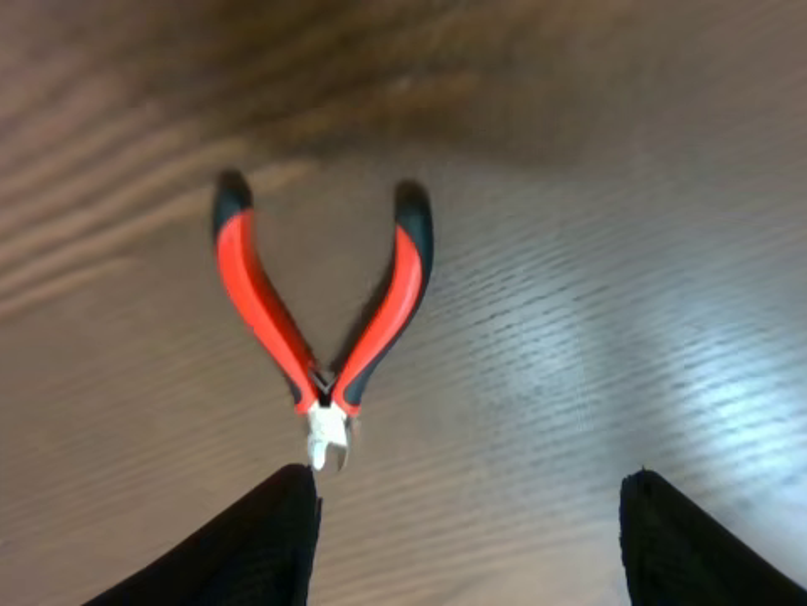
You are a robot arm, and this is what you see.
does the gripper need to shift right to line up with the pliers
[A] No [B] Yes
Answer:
[A]
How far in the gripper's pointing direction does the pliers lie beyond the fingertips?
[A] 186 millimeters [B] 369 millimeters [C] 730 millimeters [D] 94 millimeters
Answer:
[D]
